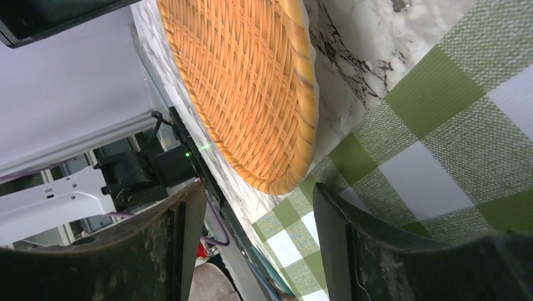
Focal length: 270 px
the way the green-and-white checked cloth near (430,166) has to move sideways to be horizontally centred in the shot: left.
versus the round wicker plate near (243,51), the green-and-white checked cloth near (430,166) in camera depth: closer
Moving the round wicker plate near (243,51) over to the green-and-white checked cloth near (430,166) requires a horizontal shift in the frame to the right.
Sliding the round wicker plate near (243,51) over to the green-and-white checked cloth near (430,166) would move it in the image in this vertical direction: down.
